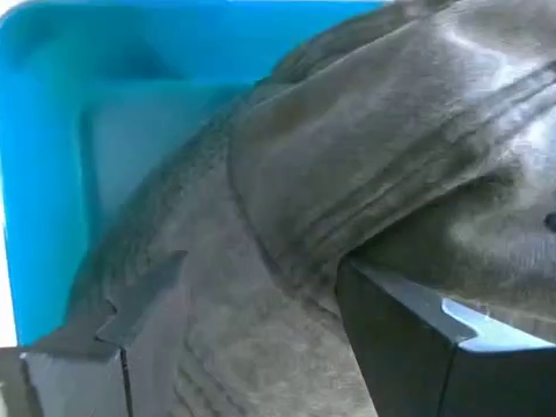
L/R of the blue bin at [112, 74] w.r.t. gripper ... left
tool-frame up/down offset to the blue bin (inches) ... up by 2.1
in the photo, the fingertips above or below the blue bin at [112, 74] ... below
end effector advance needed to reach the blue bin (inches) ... 3.3
